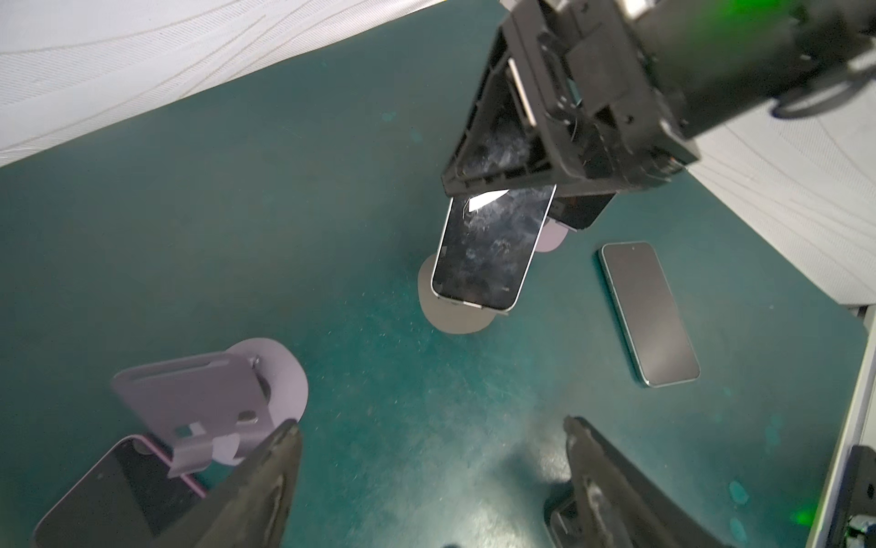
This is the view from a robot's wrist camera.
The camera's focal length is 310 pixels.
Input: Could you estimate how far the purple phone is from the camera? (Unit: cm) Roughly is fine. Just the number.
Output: 21
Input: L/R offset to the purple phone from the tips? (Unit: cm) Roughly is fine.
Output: left 21
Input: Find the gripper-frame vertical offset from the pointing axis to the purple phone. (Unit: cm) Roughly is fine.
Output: down 14
